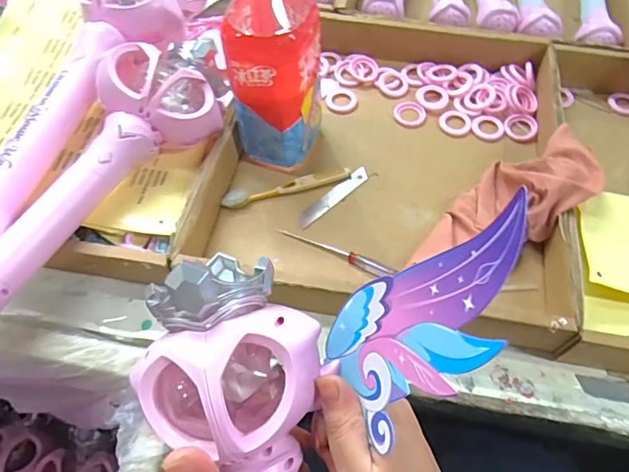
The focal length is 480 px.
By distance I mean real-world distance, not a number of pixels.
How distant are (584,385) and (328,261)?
25.5 cm

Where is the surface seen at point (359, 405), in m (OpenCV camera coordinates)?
(0.025, 0.093, 0.263)

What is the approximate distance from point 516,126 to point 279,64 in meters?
0.305

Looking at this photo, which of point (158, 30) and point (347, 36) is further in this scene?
point (347, 36)

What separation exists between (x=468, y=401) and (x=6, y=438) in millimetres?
645

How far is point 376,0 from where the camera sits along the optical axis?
615 mm

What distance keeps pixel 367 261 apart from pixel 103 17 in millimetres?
360

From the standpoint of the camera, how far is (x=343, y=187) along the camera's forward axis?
517mm

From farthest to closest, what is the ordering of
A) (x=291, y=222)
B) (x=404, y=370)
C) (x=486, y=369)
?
(x=291, y=222), (x=486, y=369), (x=404, y=370)

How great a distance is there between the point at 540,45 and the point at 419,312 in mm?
482

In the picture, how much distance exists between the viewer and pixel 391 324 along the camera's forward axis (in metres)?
0.238

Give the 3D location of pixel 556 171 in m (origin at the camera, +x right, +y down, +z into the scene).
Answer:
(0.227, -0.061, 0.438)

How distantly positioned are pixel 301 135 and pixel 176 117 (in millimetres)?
122

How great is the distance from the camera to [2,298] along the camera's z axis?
383 millimetres

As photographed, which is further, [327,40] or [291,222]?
[327,40]

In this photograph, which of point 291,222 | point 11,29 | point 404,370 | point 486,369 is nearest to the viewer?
point 404,370

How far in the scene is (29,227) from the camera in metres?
0.401

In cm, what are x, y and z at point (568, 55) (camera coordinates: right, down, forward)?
(30.4, -21.6, 55.6)

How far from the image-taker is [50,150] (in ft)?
1.500

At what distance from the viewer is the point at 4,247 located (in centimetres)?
39.0

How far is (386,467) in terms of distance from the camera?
24.7 cm

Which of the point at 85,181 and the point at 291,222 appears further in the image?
the point at 291,222

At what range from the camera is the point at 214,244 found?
18.75 inches
